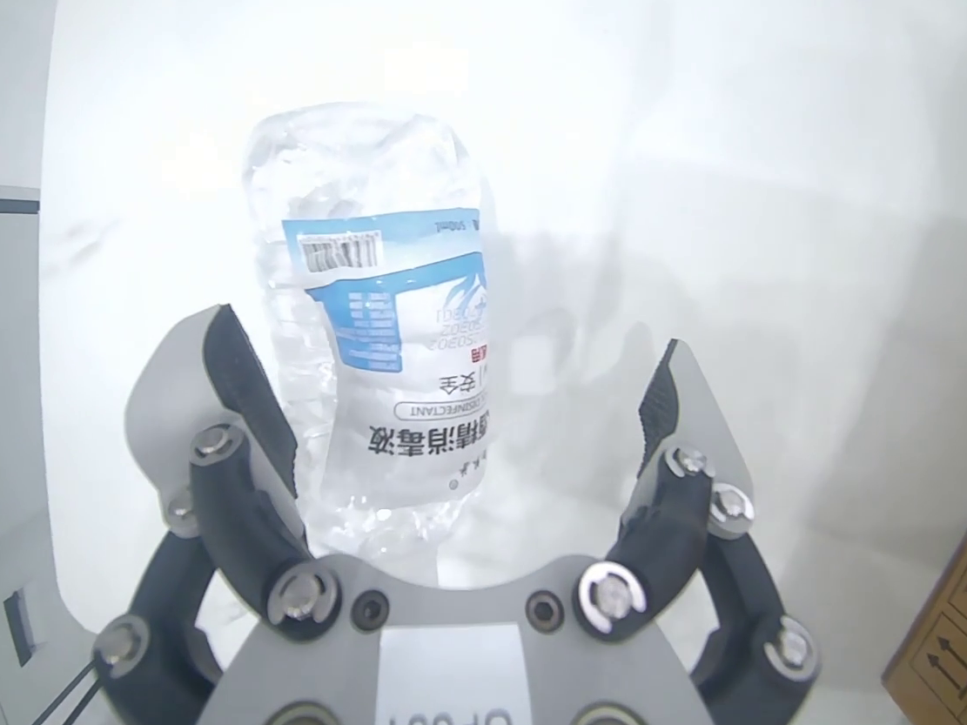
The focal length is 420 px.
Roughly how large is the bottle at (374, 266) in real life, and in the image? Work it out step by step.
Physical span: about 13.9 cm
Opposite edges: (350, 104), (418, 548)
Apparent span = sqrt((418 - 350)^2 + (548 - 104)^2) = 449 px
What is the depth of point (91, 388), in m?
0.189
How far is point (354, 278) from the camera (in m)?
0.112
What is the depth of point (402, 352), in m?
0.117
